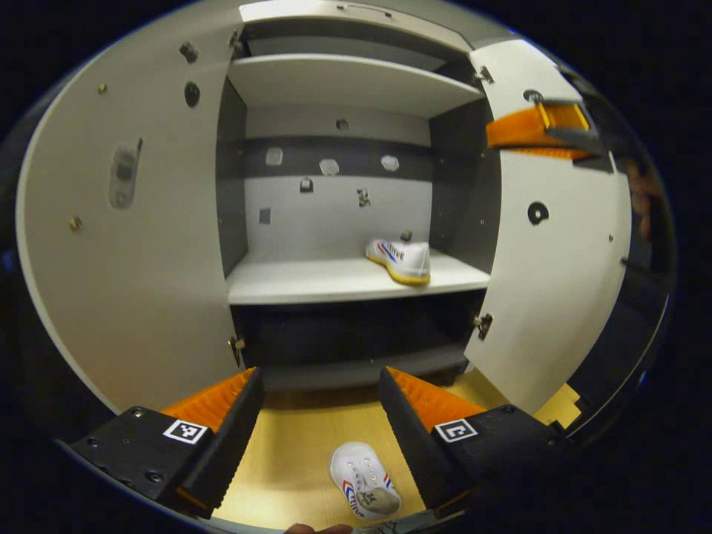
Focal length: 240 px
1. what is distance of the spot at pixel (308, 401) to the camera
About 15.7 in.
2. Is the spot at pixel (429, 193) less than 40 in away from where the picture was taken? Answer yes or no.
Yes.
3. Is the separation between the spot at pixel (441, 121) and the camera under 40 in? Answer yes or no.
Yes.
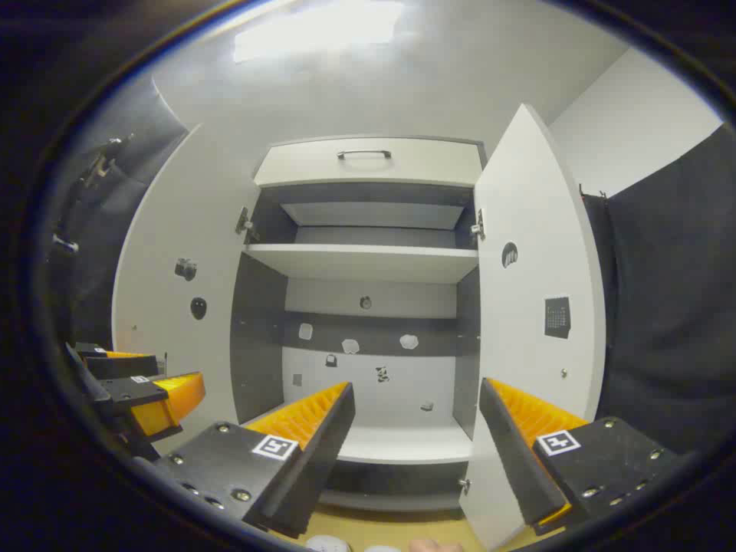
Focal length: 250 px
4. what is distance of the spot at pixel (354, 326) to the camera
About 28.7 in.
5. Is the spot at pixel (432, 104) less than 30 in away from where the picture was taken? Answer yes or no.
No.
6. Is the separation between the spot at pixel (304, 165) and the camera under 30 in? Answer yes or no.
Yes.
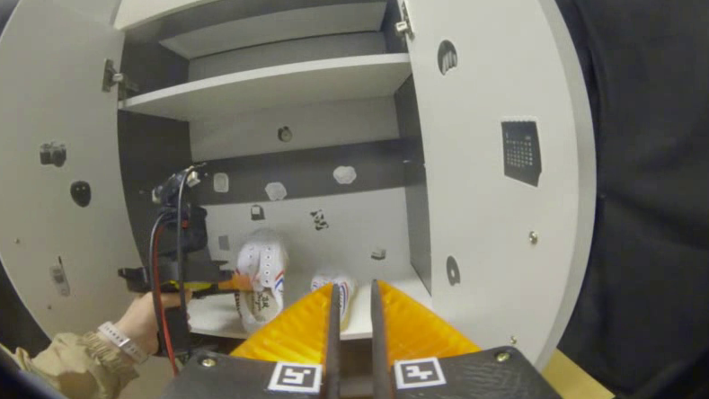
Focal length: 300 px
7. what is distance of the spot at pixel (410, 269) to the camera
About 24.8 in.
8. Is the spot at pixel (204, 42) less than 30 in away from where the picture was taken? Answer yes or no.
Yes.
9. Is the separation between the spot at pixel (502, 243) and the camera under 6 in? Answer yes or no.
No.
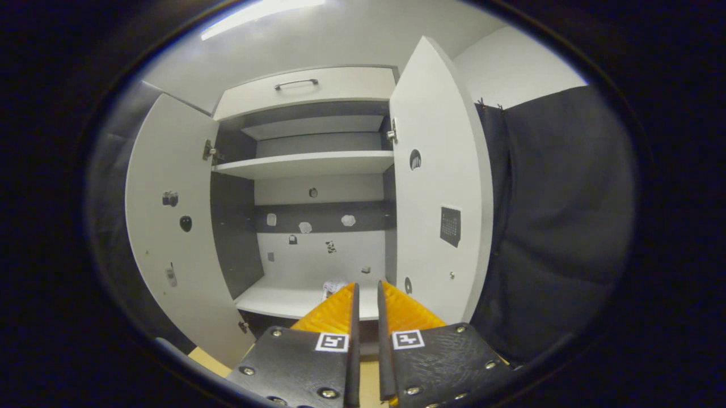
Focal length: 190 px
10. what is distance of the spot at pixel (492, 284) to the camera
About 31.0 in.
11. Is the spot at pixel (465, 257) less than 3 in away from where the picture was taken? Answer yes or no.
No.
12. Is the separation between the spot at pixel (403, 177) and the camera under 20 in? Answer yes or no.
Yes.
